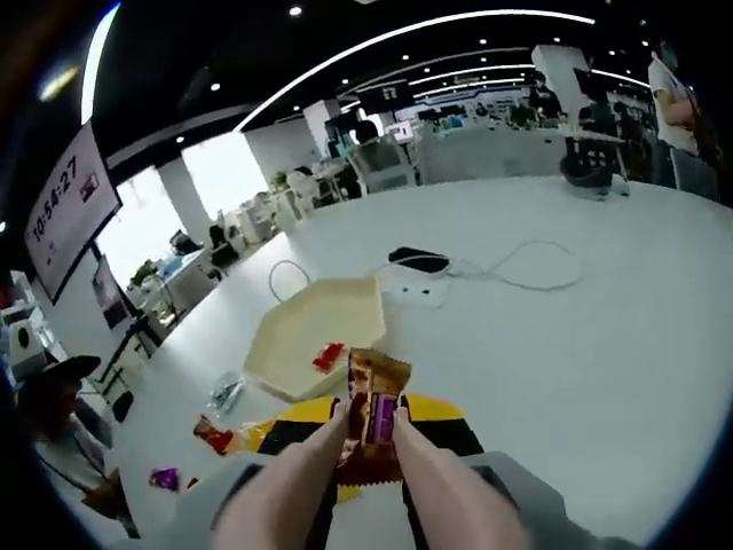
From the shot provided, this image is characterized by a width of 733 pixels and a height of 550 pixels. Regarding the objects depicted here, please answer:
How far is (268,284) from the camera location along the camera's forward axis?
0.552 metres

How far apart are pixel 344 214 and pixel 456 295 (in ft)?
2.012

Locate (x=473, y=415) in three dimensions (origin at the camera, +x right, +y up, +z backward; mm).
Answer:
(88, -113, -175)

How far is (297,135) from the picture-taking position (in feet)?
17.720

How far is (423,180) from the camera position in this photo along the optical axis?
86.5 cm

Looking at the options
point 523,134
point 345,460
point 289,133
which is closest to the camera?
point 345,460

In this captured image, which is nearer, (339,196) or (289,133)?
(339,196)

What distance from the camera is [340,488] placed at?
0.146 m

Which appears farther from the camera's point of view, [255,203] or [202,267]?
[255,203]

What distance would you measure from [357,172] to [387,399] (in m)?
2.079

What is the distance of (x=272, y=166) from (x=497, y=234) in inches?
235.38

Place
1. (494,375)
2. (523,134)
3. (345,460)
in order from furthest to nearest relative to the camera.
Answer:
(523,134) → (494,375) → (345,460)

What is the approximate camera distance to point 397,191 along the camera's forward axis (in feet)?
2.788

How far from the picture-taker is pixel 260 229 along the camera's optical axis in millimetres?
4278

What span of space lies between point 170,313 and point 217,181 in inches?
113.28

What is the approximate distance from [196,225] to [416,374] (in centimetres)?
521.3

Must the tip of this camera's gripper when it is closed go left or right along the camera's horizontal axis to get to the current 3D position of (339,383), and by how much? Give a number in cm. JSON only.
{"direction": "left", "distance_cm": 4.7}

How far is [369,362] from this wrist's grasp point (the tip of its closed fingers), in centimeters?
1.8

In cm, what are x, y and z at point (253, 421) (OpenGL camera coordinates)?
(-14.4, -16.7, -23.7)

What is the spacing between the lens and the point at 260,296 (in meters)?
0.514

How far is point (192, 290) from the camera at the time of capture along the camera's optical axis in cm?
201.4

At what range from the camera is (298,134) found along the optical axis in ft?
17.771

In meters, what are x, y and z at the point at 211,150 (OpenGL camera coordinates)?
(-3.452, 2.890, -3.793)

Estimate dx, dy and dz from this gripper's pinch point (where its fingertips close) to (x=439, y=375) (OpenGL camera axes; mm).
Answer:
(56, -34, -94)

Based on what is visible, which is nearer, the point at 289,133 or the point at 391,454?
the point at 391,454

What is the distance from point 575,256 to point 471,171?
0.623m

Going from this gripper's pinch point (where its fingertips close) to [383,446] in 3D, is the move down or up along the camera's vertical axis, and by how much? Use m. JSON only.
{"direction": "down", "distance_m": 0.021}
